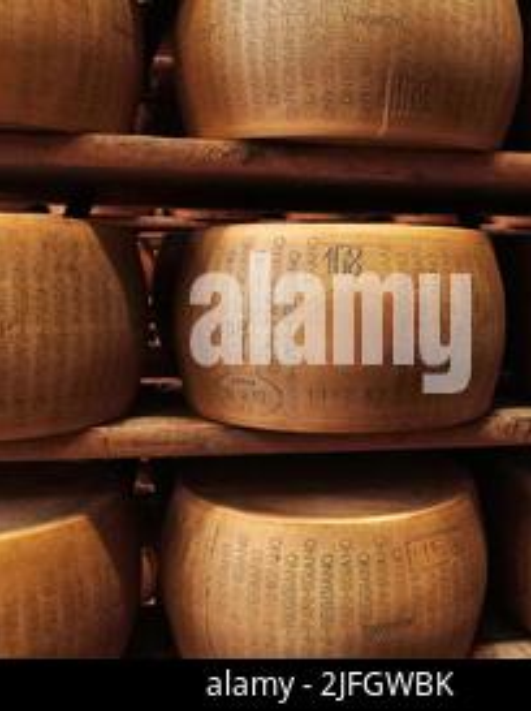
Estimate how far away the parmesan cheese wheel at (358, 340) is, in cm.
87.4
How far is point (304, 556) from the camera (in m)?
0.898
